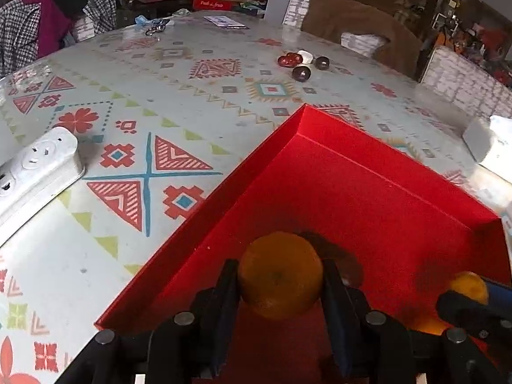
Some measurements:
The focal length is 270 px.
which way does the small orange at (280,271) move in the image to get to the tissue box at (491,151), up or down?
up
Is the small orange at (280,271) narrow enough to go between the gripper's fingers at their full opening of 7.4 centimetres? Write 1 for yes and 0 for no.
1
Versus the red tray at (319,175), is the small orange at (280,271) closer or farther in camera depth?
closer
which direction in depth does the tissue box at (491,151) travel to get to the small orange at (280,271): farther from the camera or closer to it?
closer
